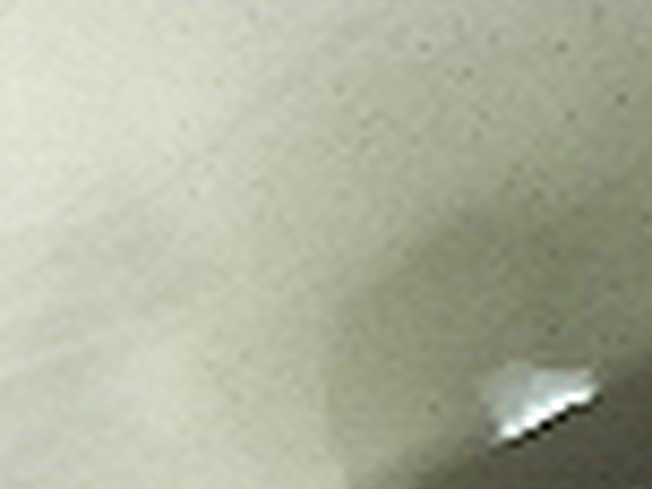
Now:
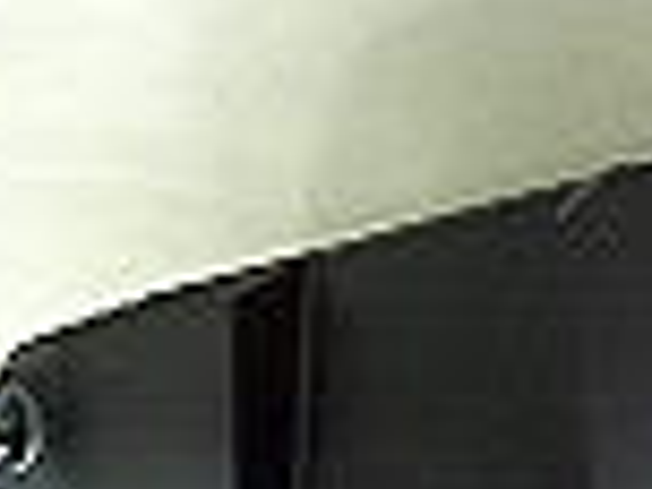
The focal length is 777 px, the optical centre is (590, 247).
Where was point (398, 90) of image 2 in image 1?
[312, 221]
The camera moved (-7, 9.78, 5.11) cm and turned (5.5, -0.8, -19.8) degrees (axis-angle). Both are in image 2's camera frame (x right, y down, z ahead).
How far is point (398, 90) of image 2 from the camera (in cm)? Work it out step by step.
Same point in image 1: (312, 221)
Lens distortion: small
Without the rotation = (312, 221) rotated by (-5.5, 0.8, 19.8) degrees = (337, 204)
Disparity in y = 204 − 90 = 114 px
Pixels from centre = 204 − 247 = -43 px
Depth = (focal length × move down − pixels from centre × move ahead) ÷ disparity = (777 × 9.78 − (-43) × 5.11) ÷ 114 = (7599.06 − (-219.73)) ÷ 114 = 7818.79 ÷ 114 = 68.6 cm
